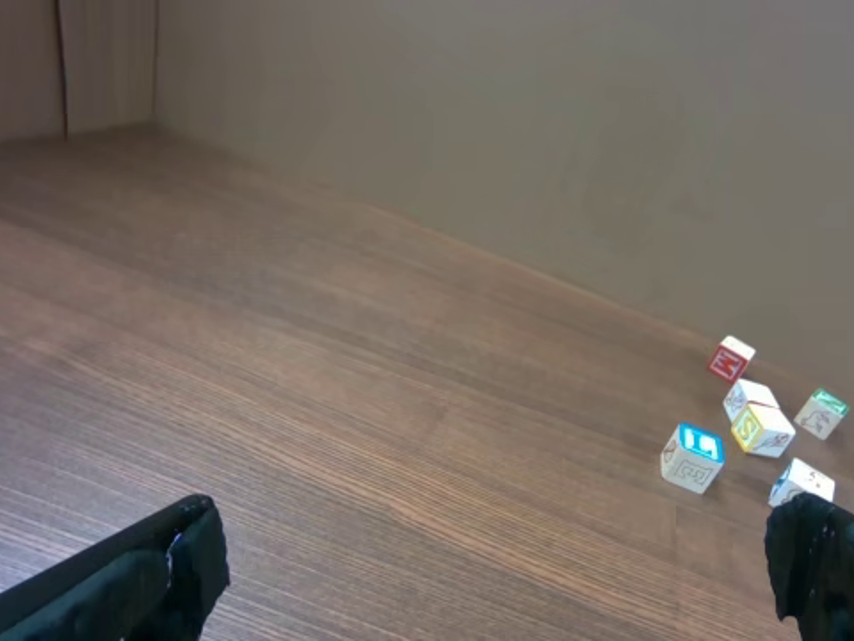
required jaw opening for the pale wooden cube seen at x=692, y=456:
3.6 cm
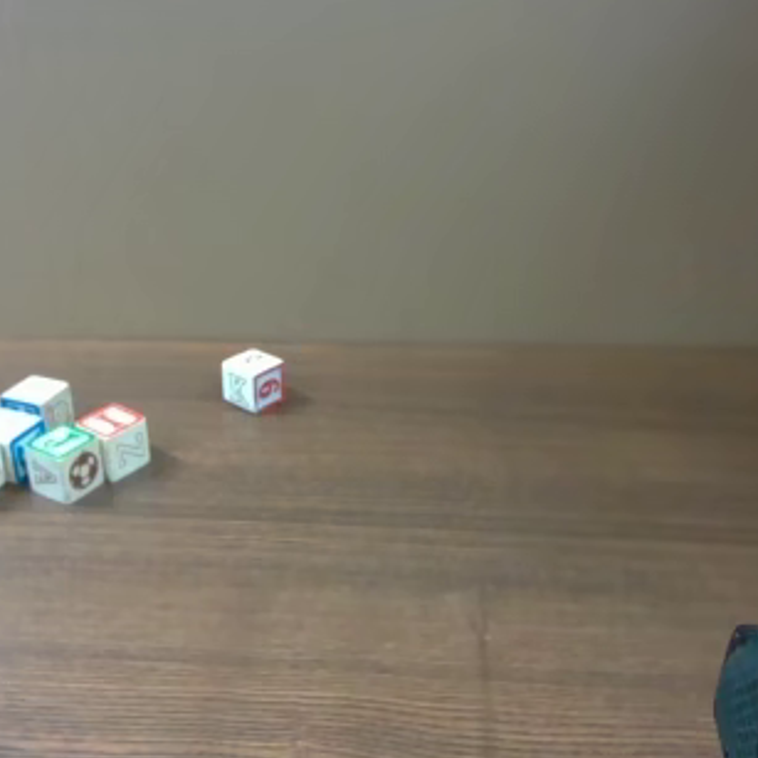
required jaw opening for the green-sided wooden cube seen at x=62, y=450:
3.8 cm
